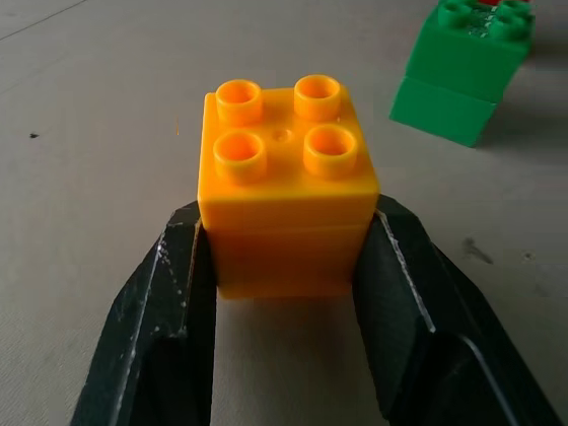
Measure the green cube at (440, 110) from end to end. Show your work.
Real size ~ 3.1 cm
Endpoints: (397, 96), (484, 125)
Apparent size = sqrt((484 - 397)**2 + (125 - 96)**2) = 92 px
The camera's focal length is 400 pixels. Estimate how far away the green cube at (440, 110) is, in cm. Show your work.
Distance = focal length * real size / apparent size = 400 * 3.1 / 92 = 13.5 cm
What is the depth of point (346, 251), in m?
0.079
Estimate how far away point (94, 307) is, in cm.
10.1
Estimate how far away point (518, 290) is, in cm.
10.4
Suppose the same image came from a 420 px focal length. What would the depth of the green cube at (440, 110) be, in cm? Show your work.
Distance = focal length * real size / apparent size = 420 * 3.1 / 92 = 14.2 cm
